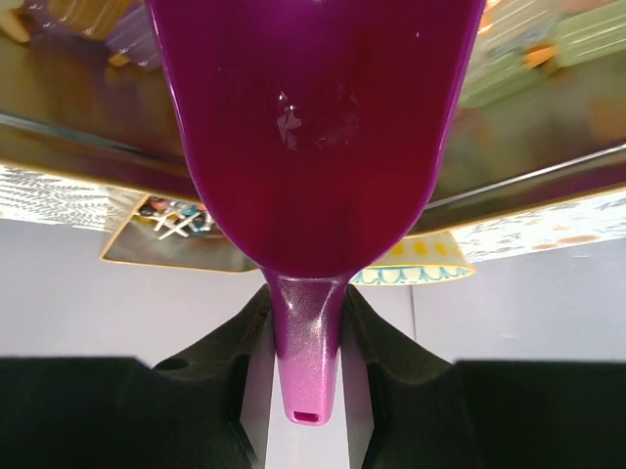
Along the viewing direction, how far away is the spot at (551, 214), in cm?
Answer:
33.1 cm, roughly.
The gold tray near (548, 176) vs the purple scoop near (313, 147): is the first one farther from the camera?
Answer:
yes
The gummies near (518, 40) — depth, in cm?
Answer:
12.2 cm, roughly.
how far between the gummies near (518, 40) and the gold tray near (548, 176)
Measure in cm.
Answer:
Around 4.6 cm, point to point.
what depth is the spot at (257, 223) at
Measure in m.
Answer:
It's roughly 0.104 m from the lens.
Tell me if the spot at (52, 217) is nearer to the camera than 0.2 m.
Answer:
no
